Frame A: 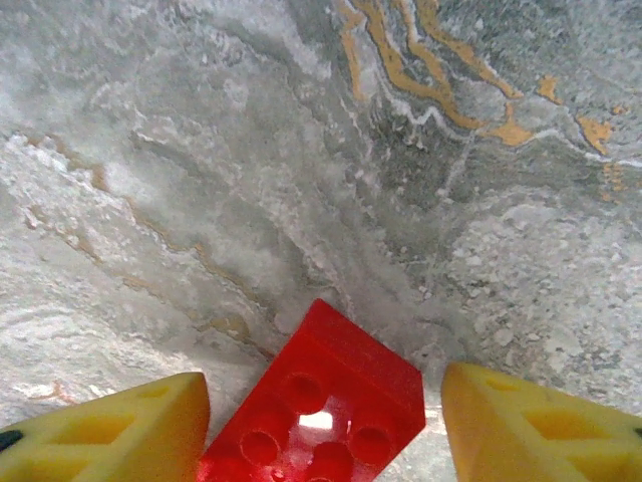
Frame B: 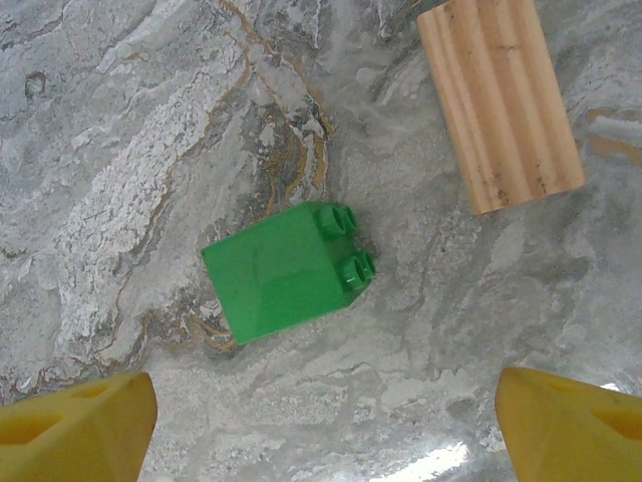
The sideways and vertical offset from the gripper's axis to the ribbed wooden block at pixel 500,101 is 48 mm to the right and 61 mm up.
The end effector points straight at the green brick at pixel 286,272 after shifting 11 mm to the left and 16 mm up.
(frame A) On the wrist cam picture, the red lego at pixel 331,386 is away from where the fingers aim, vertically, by 11 mm up.
